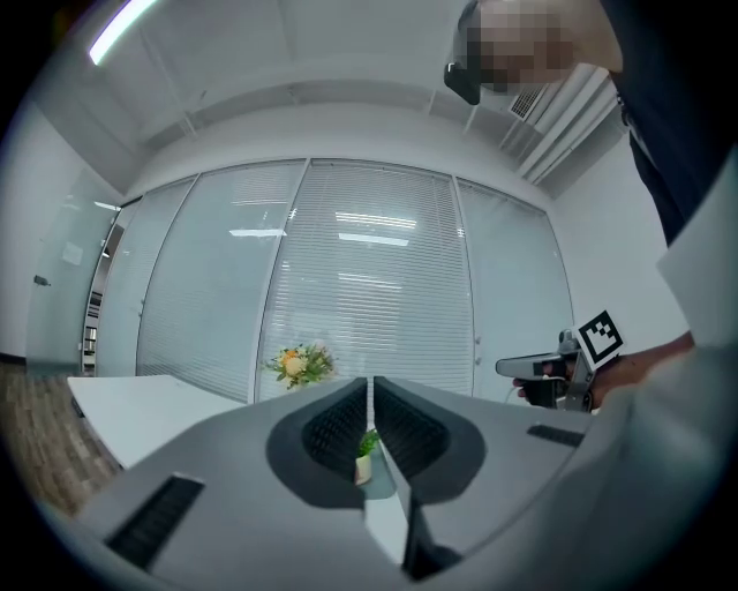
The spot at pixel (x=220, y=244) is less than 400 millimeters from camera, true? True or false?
False.
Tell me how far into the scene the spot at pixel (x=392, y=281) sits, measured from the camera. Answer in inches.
33.3
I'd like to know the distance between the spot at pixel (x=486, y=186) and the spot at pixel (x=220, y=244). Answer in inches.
74.5
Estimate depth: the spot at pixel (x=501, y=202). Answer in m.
1.087
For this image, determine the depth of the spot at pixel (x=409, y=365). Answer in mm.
752
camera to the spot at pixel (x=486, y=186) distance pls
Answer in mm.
1080
